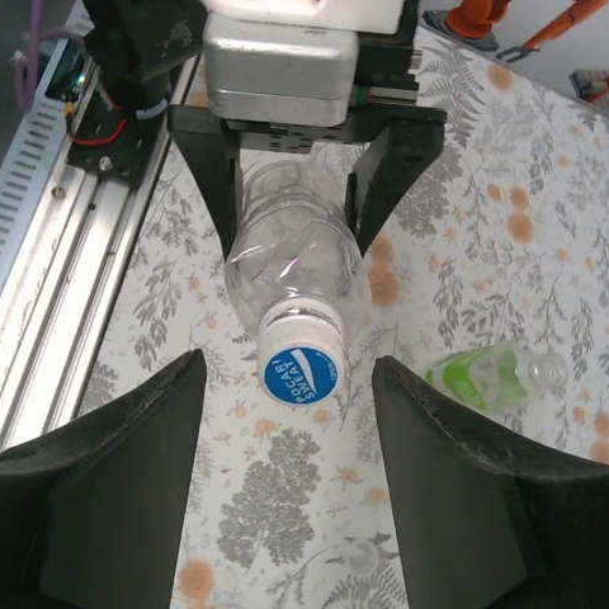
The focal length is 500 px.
1. Would a person facing the camera need to reach to their left to get the green bottle located at (495, 379)?
[a] no [b] yes
b
2. Would a student be correct in claiming the camera is closer to the cap located at (300, 343) than to the green bottle located at (495, 379)?
[a] no [b] yes
b
3. If one person said the green bottle located at (495, 379) is left of the cap located at (300, 343) and another said the cap located at (300, 343) is left of the green bottle located at (495, 379), which claim would be right, the first claim or the second claim?
[a] the second claim [b] the first claim
a
4. If a photographer sorted just the green bottle located at (495, 379) and the cap located at (300, 343) into near and far layers, would the cap located at (300, 343) go in the background or the foreground?
[a] the foreground [b] the background
a
